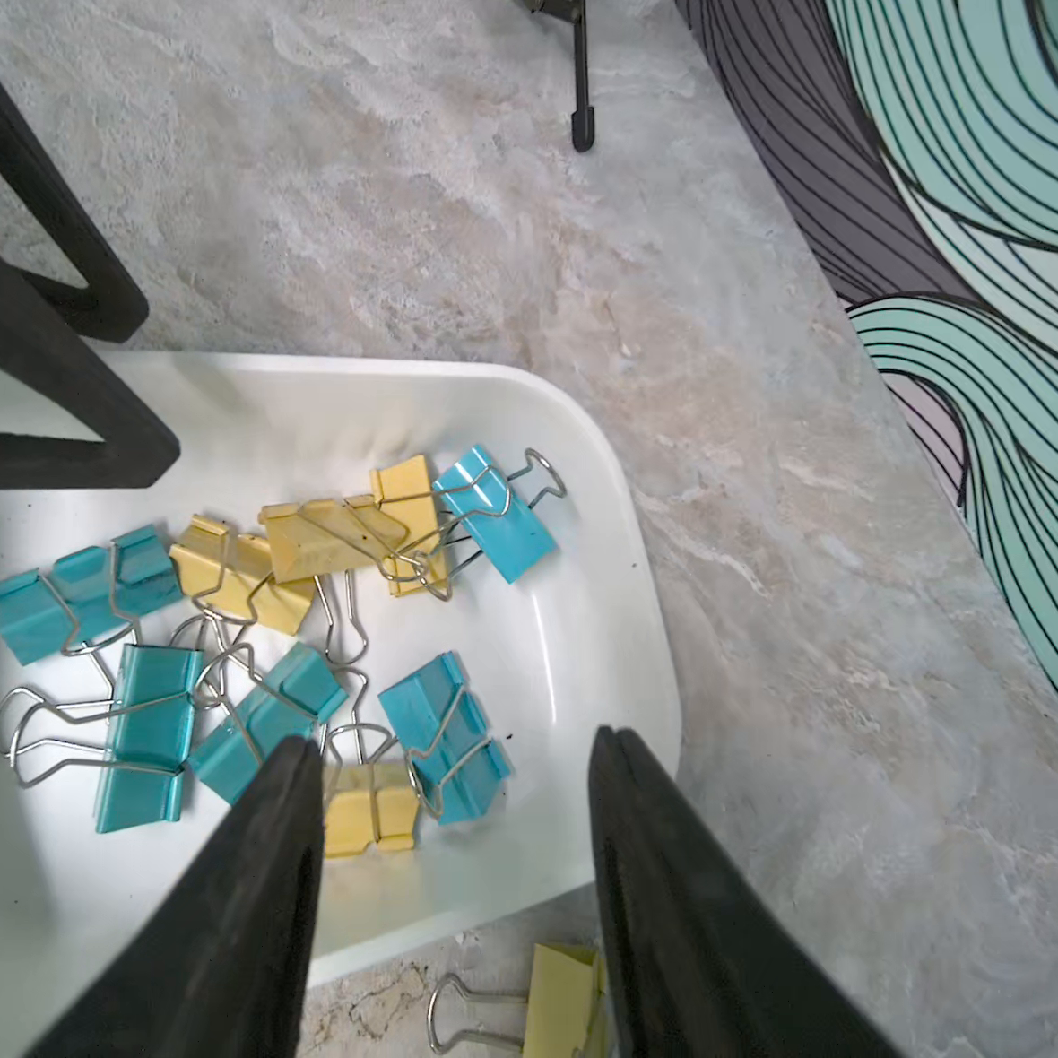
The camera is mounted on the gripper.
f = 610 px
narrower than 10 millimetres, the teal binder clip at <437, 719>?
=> No
